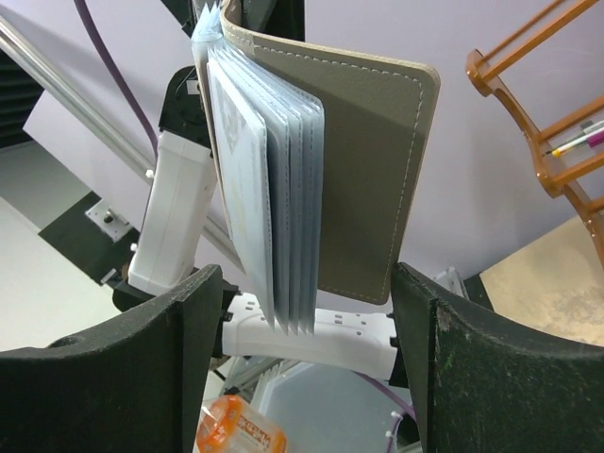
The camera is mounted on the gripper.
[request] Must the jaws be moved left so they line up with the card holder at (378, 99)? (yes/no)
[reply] No
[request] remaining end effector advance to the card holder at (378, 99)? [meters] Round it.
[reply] Approximately 0.02m
